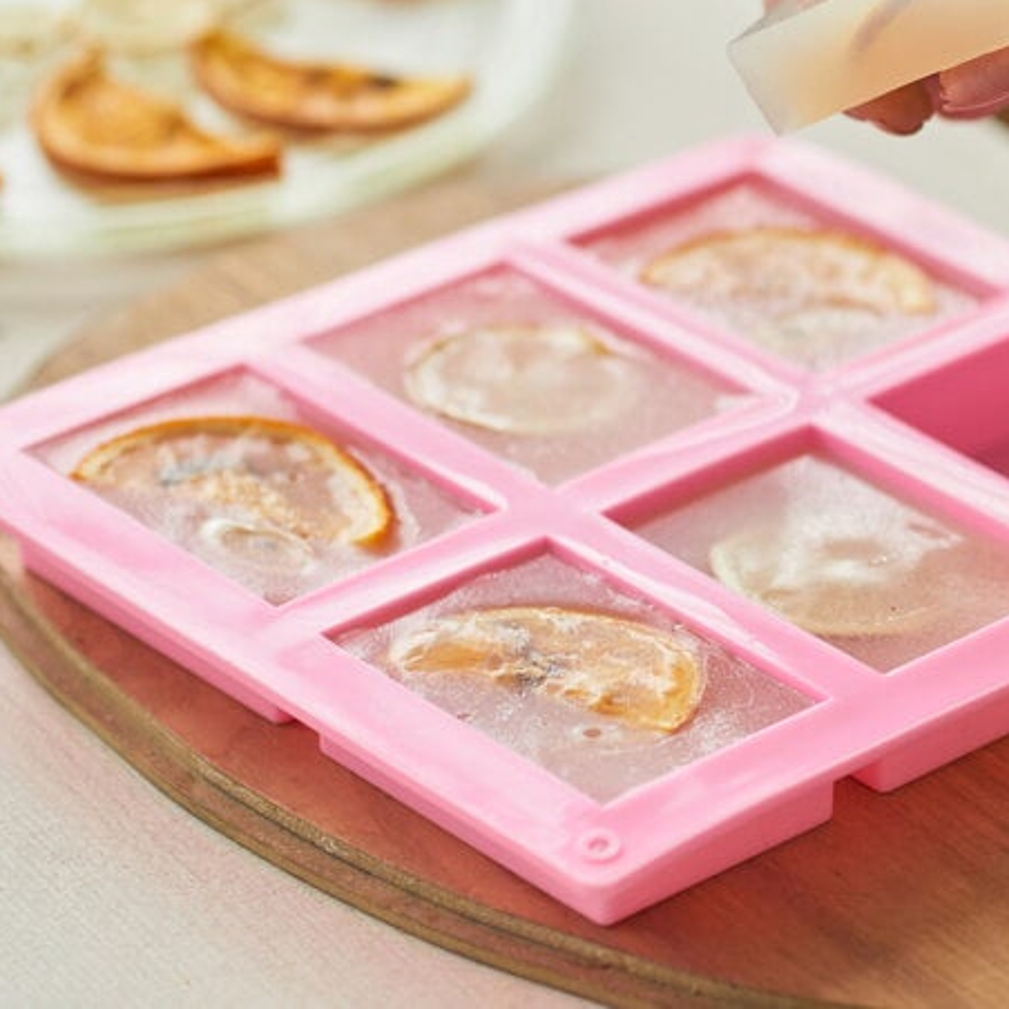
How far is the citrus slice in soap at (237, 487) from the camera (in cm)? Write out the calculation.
Edge pixels: (75, 463), (396, 536)
Actual size: about 6.1 cm
Size in pixels = sqrt((396 - 75)^2 + (536 - 463)^2) = 329 px
Focal length: about 6080 px
Distance = focal length * actual size / size in pixels = 6080 * 6.1 / 329 = 112.7 cm
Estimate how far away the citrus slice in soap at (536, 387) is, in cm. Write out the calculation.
Edge pixels: (402, 378), (642, 382)
Actual size: about 4.6 cm
Size in pixels = sqrt((642 - 402)^2 + (382 - 378)^2) = 240 px
Distance = focal length * actual size / size in pixels = 6080 * 4.6 / 240 = 116.5 cm
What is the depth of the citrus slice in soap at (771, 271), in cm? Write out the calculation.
Edge pixels: (640, 270), (940, 289)
Actual size: about 5.9 cm
Size in pixels = sqrt((940 - 640)^2 + (289 - 270)^2) = 301 px
Distance = focal length * actual size / size in pixels = 6080 * 5.9 / 301 = 119.2 cm
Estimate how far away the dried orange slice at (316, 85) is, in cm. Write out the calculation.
Edge pixels: (192, 52), (464, 102)
Actual size: about 5.9 cm
Size in pixels = sqrt((464 - 192)^2 + (102 - 52)^2) = 277 px
Distance = focal length * actual size / size in pixels = 6080 * 5.9 / 277 = 129.5 cm
